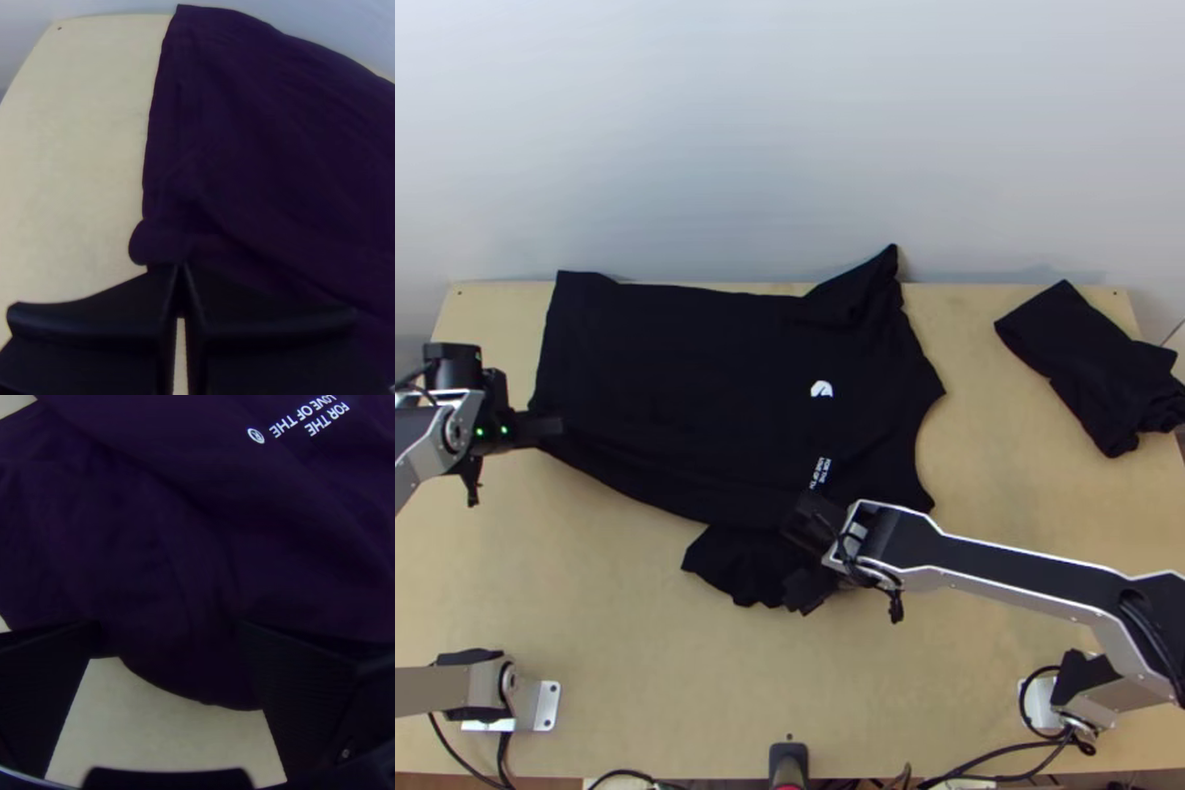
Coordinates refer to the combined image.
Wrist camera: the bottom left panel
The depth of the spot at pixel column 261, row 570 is 10.8 centimeters.
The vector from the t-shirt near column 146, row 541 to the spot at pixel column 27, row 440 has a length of 9.9 centimeters.
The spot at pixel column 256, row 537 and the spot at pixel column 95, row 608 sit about 7.9 centimeters from each other.
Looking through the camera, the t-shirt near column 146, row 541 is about 10.3 centimeters away.
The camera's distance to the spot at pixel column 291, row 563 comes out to 10.9 centimeters.
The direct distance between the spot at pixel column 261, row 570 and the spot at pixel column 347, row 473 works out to 8.2 centimeters.
